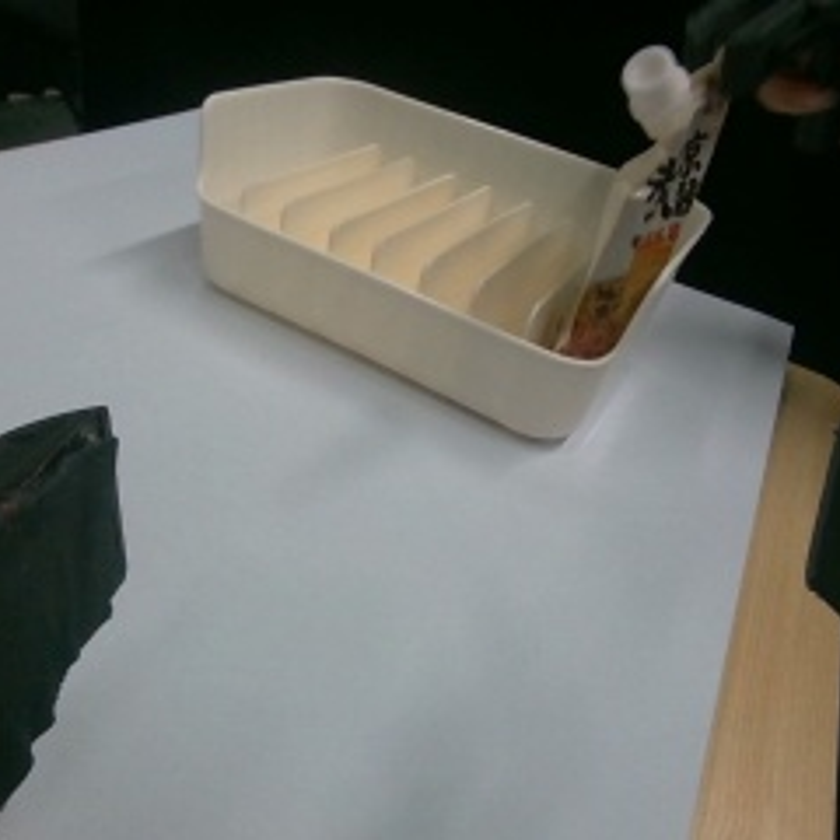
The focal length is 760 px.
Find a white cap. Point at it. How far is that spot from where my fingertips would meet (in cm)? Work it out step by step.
Where the fingertips would meet: pixel (460, 471), depth ≈ 11.4 cm
White cap: pixel (656, 78), depth ≈ 29.0 cm
Forward = object depth - fingertip depth = 29.0 - 11.4 = 17.6 cm
Right of the fingertips ≈ 9.0 cm
Down from the fingertips ≈ -13.9 cm
Straight-line distance = sqrt(forward^2 + right^2 + down^2) = sqrt(17.6^2 + 9.0^2 + (-13.9)^2) = 24.2 cm
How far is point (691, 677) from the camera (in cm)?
25.7
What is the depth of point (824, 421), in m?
0.433
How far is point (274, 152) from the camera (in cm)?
42.3
